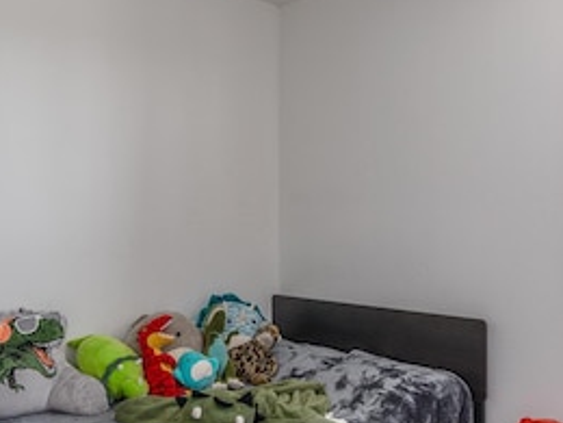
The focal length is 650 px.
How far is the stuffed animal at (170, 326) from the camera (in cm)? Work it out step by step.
Edges: (125, 332), (202, 334)
Real span ≈ 37.1 cm
Apparent span = √((202 − 125)² + (334 − 332)²) = 77 px
Distance = focal length × real span ÷ apparent span = 650 × 37.1 ÷ 77 = 313.2 cm
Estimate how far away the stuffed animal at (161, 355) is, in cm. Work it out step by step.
Edges: (152, 316), (166, 397)
Real span ≈ 36.6 cm
Apparent span = √((166 − 152)² + (397 − 316)²) = 82 px
Distance = focal length × real span ÷ apparent span = 650 × 36.6 ÷ 82 = 290.1 cm
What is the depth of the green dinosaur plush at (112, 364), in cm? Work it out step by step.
Edges: (82, 336), (143, 396)
Real span ≈ 36.8 cm
Apparent span = √((143 − 82)² + (396 − 336)²) = 86 px
Distance = focal length × real span ÷ apparent span = 650 × 36.8 ÷ 86 = 278.1 cm
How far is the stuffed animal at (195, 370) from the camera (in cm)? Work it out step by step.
Edges: (172, 372), (219, 371)
Real span ≈ 17.8 cm
Apparent span = √((219 − 172)² + (372 − 371)²) = 47 px
Distance = focal length × real span ÷ apparent span = 650 × 17.8 ÷ 47 = 246.2 cm
